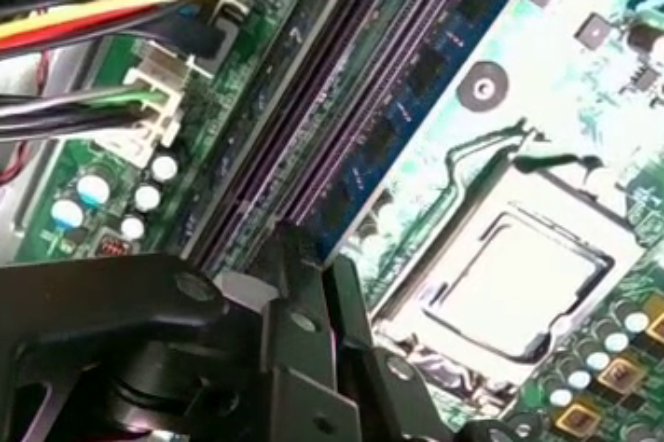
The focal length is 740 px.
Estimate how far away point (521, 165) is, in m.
0.179
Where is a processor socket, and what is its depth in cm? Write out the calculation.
Location: (523, 263)
Edges: (450, 360), (579, 191)
Span in the image = √((579 − 450)² + (360 − 191)²) = 213 px
Real span ≈ 5.5 cm
Distance from the camera = focal length × real span / span in the image = 740 × 5.5 / 213 = 19.1 cm
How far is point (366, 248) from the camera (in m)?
0.193
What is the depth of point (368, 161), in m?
0.172
